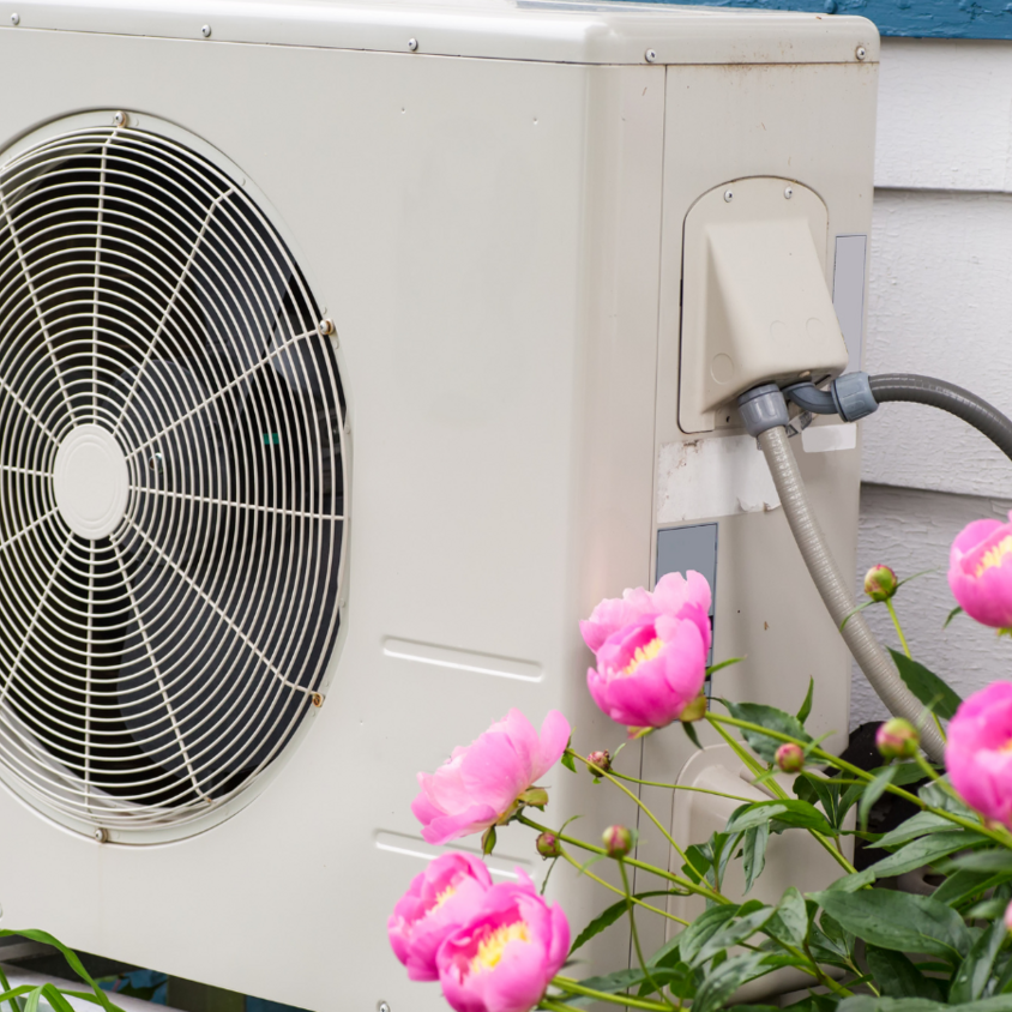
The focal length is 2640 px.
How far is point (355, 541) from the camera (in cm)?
176.8
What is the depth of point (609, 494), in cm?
169.7
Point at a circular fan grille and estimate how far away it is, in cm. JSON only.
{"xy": [120, 481], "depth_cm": 183.9}
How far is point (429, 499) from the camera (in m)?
1.74
